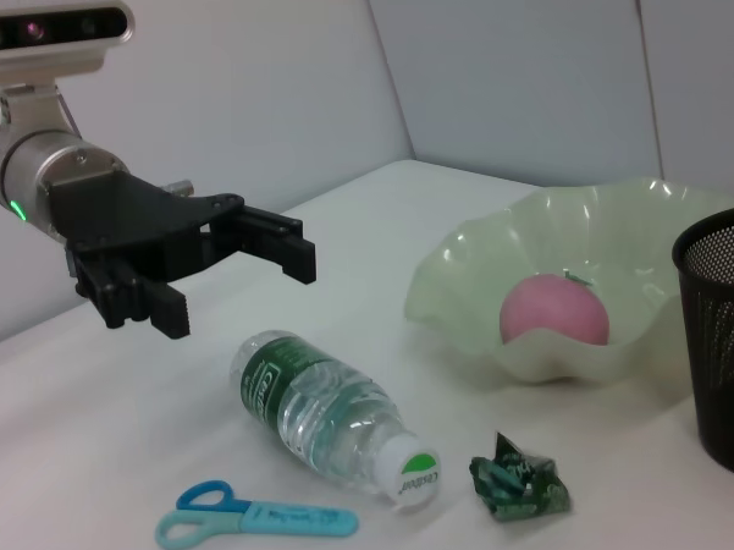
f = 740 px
Checking the spot at 362,32 against the bottle at 325,413, the farther from the camera turns out to be the spot at 362,32.
The camera sees the spot at 392,235 at a depth of 74 cm.
The spot at 578,92 is at a depth of 65 cm.
